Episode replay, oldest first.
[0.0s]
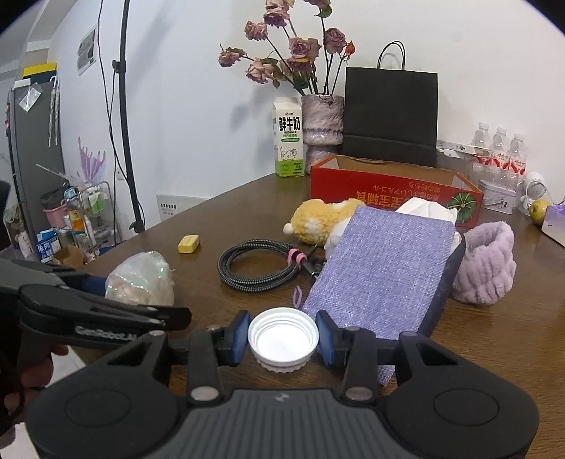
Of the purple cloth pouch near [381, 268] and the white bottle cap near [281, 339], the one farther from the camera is the purple cloth pouch.
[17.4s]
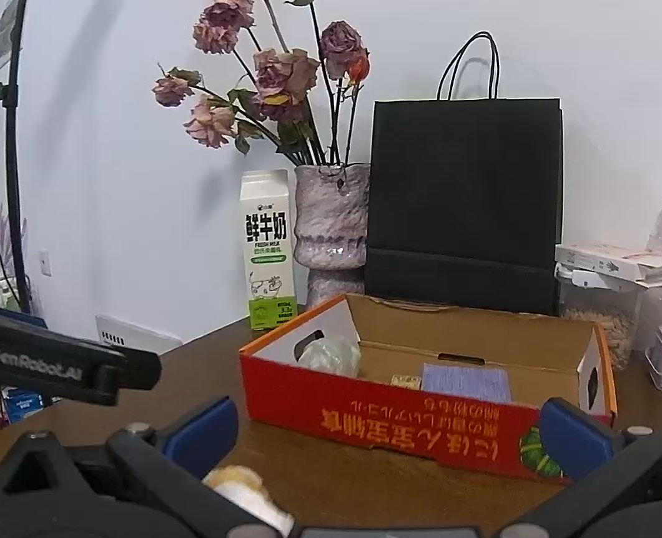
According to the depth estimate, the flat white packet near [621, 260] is 43.6 centimeters from the camera.
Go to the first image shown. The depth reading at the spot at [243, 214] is 45.7 centimeters.
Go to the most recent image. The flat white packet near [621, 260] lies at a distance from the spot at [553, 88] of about 27.4 centimeters.
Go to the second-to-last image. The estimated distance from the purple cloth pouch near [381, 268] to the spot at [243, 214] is 31.1 centimeters.
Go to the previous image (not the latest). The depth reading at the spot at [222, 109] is 89.3 centimeters.
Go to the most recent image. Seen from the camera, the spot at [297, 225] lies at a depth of 67.8 centimeters.
